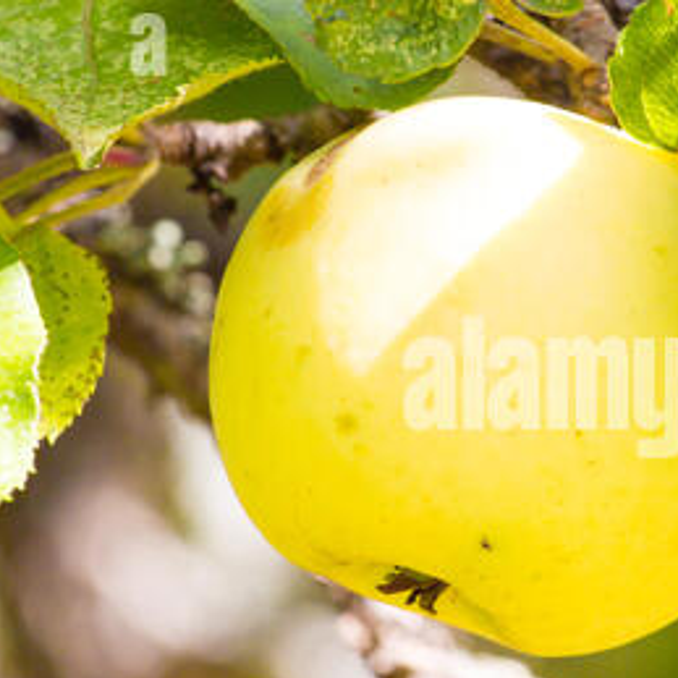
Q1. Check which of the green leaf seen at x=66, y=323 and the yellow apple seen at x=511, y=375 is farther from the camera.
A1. The green leaf is farther.

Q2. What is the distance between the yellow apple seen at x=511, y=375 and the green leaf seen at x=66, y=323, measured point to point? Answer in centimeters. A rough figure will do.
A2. Best guess: 8 cm.

